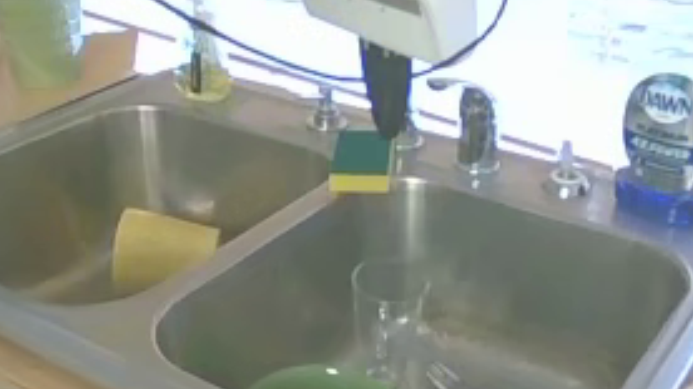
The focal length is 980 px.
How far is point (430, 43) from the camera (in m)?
0.775
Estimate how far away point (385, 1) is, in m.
0.810
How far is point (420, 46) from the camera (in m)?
0.787
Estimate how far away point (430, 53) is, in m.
0.780
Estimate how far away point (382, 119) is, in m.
0.884
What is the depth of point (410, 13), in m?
0.784
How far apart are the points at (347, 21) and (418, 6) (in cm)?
10.3
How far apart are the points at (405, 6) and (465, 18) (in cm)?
5.3
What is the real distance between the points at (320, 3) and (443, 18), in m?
0.171
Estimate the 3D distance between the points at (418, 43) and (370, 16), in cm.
6.4
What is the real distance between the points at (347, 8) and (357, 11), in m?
0.015
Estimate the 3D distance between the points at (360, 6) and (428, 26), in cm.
9.1
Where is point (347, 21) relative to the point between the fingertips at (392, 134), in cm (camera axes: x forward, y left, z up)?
-3.9, 4.1, 9.9
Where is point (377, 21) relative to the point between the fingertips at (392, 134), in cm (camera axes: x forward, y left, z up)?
-7.6, 1.5, 9.3
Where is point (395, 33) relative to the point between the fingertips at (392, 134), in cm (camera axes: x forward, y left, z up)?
-9.1, 0.0, 8.1
